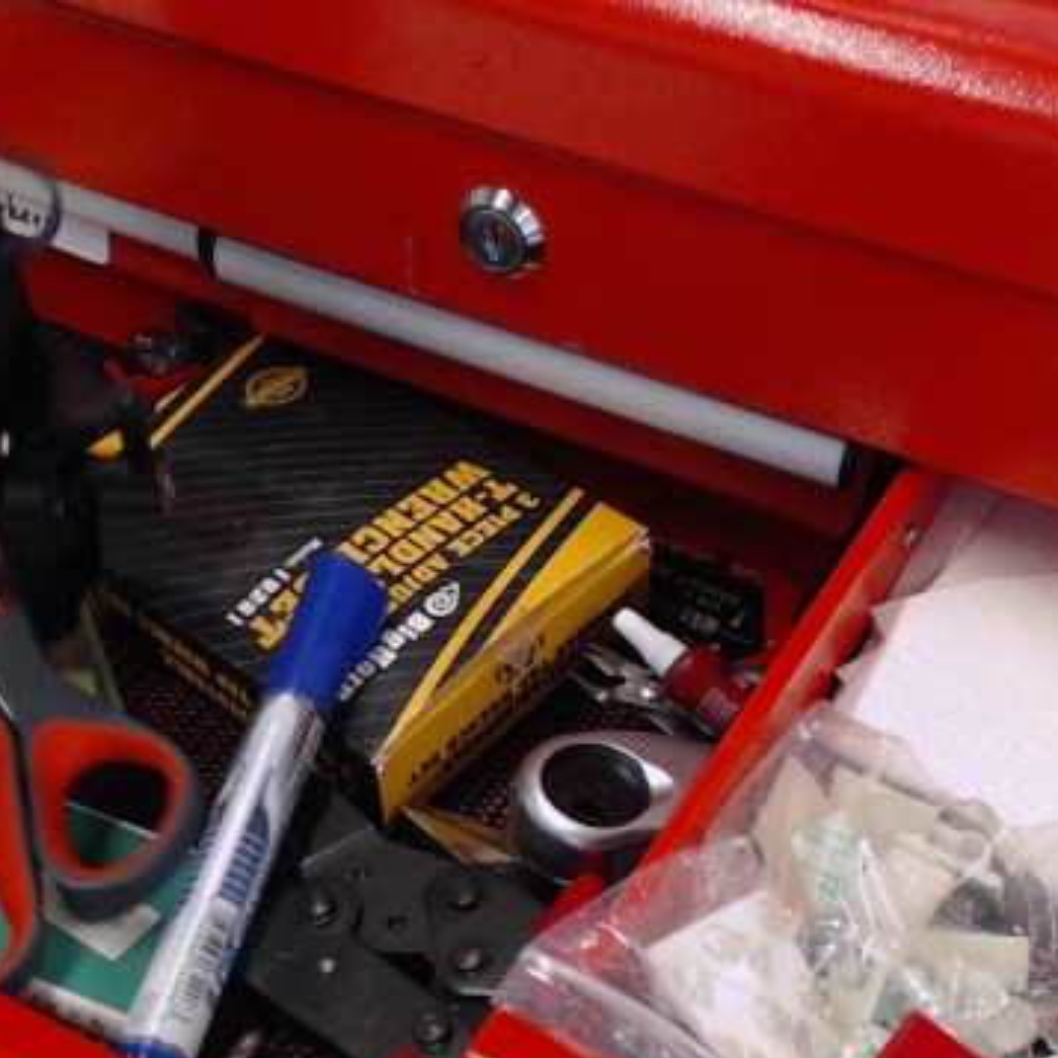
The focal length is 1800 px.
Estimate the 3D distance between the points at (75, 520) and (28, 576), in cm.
1.7
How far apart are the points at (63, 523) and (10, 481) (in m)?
0.01
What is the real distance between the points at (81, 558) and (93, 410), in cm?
5.9
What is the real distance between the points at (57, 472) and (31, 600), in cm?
3.6
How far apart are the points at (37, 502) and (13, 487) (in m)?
0.007
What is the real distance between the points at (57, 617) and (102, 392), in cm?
6.0
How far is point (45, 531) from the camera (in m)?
0.41
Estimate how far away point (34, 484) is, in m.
0.41
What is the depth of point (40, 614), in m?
0.43
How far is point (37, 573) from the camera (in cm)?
42.2
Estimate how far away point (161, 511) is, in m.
0.41
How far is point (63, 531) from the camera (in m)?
0.41
